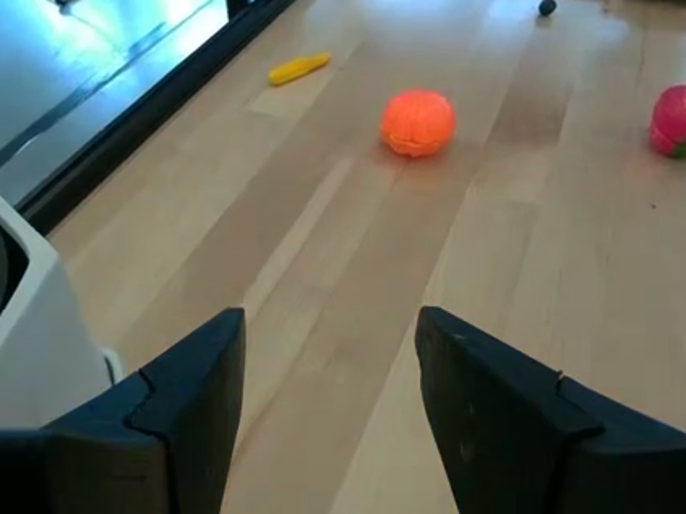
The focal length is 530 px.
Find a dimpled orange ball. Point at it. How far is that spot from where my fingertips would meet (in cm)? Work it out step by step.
Where the fingertips would meet: at (335, 335), depth ≈ 11.0 cm
Dimpled orange ball: at (417, 125), depth ≈ 36.6 cm
Ahead = object depth - fingertip depth = 36.6 - 11.0 = 25.6 cm
Right of the fingertips ≈ 8.1 cm
Down from the fingertips ≈ -10.2 cm
Distance = sqrt(ahead^2 + right^2 + down^2) = sqrt(25.6^2 + 8.1^2 + (-10.2)^2) = 28.7 cm
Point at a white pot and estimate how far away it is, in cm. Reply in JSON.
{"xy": [39, 370], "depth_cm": 15.4}
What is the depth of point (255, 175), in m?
0.378
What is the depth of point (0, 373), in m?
0.137
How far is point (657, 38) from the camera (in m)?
0.472
